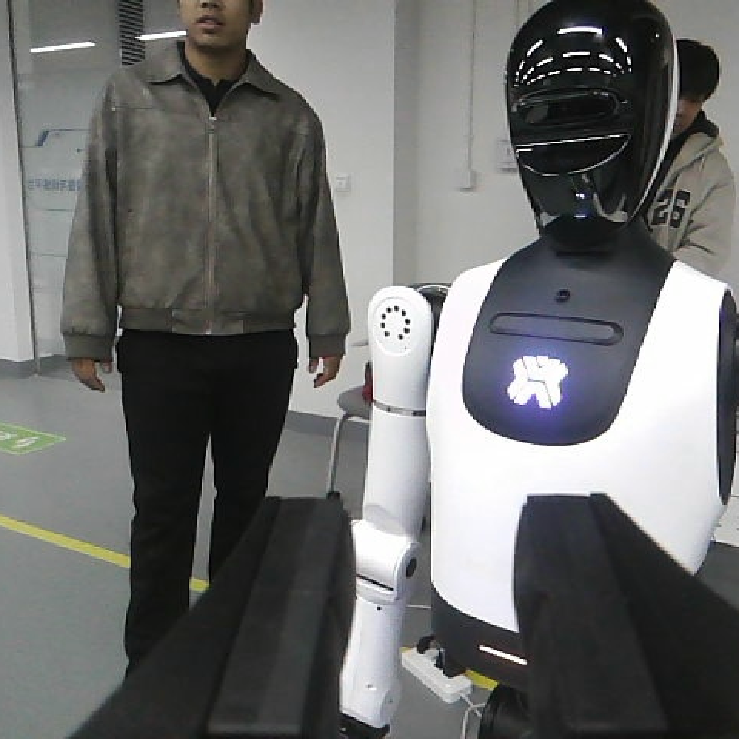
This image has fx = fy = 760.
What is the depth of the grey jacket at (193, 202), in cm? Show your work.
True span ≈ 57.6 cm
Opposite edges: (77, 204), (331, 201)
Apparent span = √((331 − 77)² + (204 − 201)²) = 254 px
Depth = focal length × true span ÷ apparent span = 760 × 57.6 ÷ 254 = 172.3 cm
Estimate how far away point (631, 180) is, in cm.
71.2
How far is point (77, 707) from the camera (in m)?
1.914
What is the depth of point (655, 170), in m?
0.712
